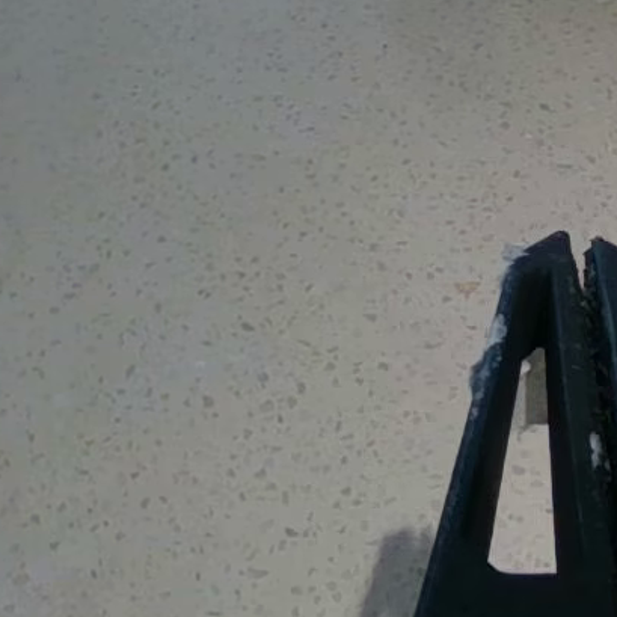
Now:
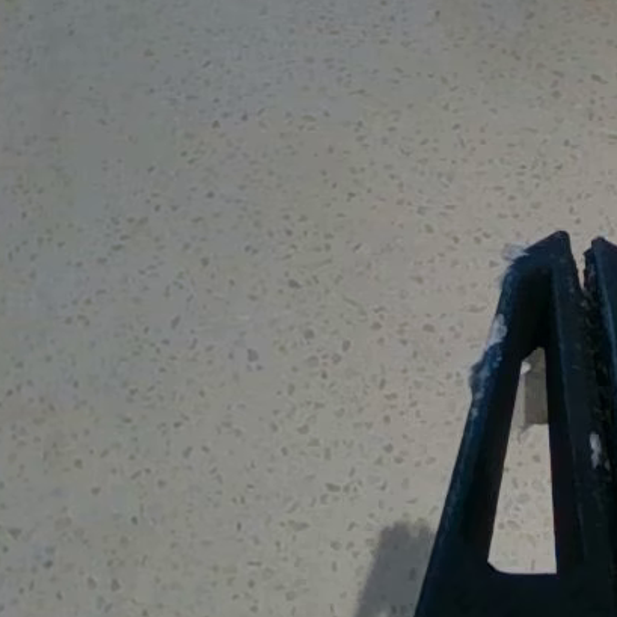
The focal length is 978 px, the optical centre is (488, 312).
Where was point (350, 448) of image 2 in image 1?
[308, 492]
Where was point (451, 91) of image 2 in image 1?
[401, 125]
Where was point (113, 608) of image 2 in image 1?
out of view
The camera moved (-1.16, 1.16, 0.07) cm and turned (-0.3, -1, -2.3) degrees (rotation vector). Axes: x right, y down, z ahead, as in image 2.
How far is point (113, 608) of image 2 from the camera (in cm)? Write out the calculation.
In image 1: out of view, so can't triangulate
Depth by eye ≈ 32.8 cm
